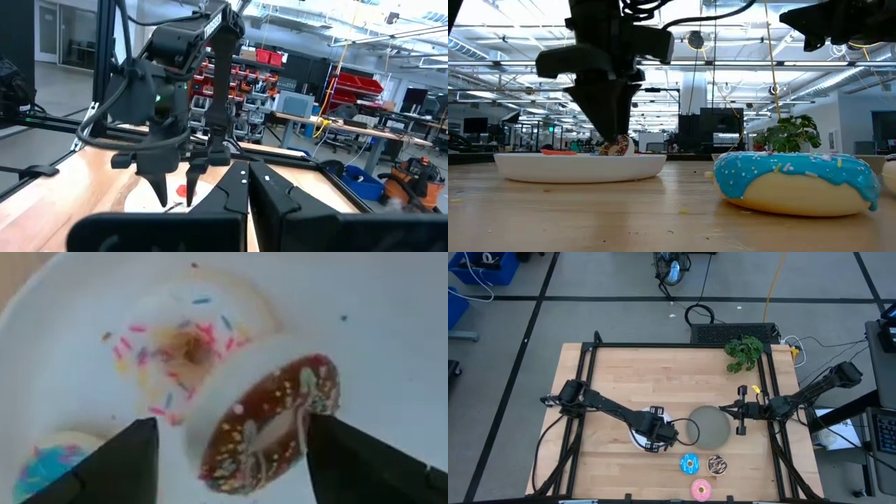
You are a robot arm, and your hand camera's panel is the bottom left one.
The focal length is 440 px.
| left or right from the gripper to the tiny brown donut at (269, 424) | right |
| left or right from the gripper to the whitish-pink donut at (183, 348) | left |
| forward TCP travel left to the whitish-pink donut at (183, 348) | 0.9 inches |
